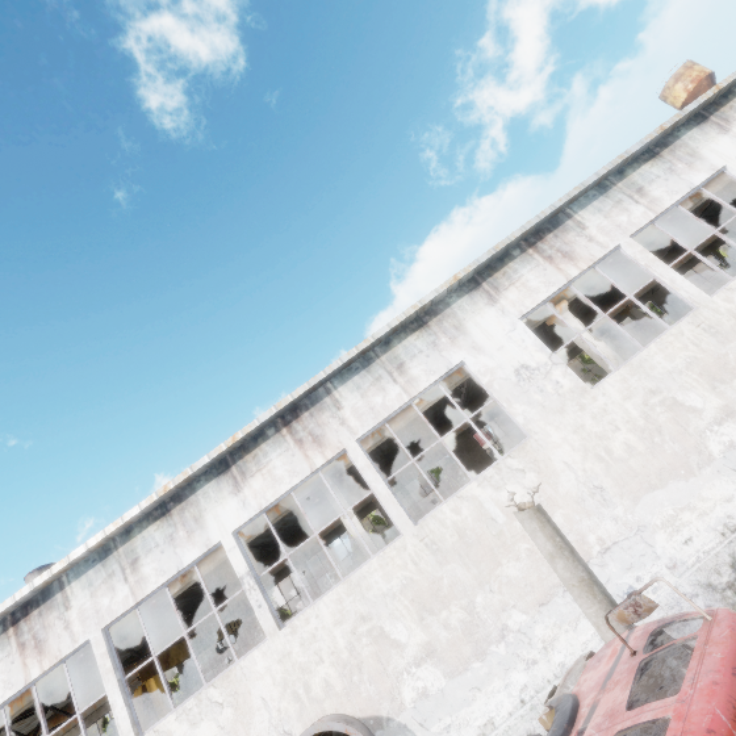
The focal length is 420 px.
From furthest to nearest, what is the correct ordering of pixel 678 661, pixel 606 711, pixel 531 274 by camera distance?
pixel 531 274, pixel 678 661, pixel 606 711

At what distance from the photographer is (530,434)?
36.3 ft

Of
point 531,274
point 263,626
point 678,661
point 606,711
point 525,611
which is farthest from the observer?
point 531,274

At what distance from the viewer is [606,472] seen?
10.5 metres

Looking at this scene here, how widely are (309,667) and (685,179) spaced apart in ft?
55.0

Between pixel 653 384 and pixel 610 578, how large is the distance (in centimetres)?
478

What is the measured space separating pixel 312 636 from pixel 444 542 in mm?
3857

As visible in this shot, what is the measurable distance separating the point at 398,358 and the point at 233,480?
5.78 meters

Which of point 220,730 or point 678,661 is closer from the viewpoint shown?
point 678,661

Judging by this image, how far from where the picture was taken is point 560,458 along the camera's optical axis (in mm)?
10706

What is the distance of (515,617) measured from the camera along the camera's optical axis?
32.1 ft

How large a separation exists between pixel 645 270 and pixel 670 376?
3.20 meters

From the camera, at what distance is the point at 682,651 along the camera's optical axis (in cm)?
455

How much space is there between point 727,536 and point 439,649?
267 inches

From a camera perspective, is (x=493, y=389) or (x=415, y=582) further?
(x=493, y=389)

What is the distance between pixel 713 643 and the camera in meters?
3.62

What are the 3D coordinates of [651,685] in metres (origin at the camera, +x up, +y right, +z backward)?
(-3.34, 2.97, -4.72)

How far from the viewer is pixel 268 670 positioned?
10.1 m

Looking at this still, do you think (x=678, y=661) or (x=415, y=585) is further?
(x=415, y=585)

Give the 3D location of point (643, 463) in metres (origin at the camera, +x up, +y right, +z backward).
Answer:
(-2.24, 6.51, -10.40)

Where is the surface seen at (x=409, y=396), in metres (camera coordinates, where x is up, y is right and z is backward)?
(-0.77, 1.12, -11.77)

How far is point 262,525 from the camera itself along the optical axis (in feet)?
46.2

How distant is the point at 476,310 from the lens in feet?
40.3
